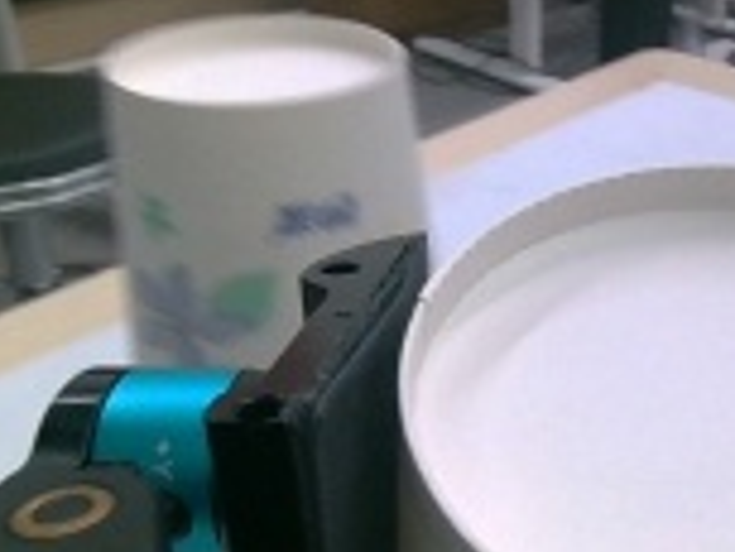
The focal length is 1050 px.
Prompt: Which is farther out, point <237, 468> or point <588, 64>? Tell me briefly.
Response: Of point <237, 468> and point <588, 64>, the one with the larger depth is point <588, 64>.

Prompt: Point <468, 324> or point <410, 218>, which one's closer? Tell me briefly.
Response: Of the two, point <410, 218> and point <468, 324>, the one nearest the camera is point <468, 324>.

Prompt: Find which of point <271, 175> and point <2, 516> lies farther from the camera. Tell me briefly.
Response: In this photo, of point <271, 175> and point <2, 516>, the more distant one is point <271, 175>.

